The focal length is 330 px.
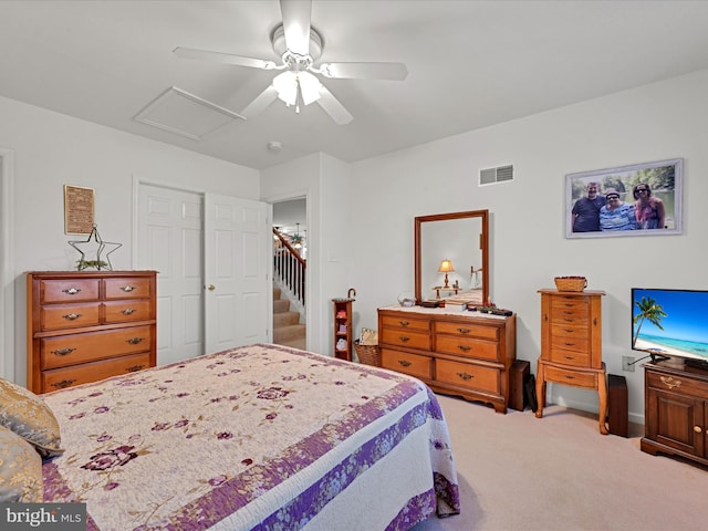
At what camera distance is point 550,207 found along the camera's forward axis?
9.52ft

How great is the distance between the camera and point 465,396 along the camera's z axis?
2908mm

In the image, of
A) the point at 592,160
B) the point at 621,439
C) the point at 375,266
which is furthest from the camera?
the point at 375,266

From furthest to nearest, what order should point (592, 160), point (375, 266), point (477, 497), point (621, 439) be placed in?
point (375, 266) → point (592, 160) → point (621, 439) → point (477, 497)

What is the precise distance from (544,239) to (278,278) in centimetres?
460

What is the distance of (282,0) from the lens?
1.41 m

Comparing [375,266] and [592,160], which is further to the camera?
[375,266]

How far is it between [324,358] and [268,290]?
2754 millimetres

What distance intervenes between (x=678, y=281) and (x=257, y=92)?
3.43 metres

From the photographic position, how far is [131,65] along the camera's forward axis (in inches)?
86.7

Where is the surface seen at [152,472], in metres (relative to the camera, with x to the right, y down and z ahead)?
(-0.55, 0.56, 0.89)

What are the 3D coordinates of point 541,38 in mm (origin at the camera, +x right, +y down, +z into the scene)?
(1111, -1347, 1948)

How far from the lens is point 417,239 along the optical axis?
364 cm

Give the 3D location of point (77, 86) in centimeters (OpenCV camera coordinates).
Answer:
(-206, -134, 246)

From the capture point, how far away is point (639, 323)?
7.60ft

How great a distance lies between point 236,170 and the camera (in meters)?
4.29

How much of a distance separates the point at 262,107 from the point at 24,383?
114 inches

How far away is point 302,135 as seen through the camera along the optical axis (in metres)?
3.37

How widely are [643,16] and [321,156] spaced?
2859 millimetres

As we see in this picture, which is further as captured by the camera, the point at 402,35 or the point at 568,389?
the point at 568,389

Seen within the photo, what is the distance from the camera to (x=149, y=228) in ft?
11.7

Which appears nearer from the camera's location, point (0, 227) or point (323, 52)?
point (323, 52)

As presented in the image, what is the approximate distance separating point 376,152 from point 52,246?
3.26 meters
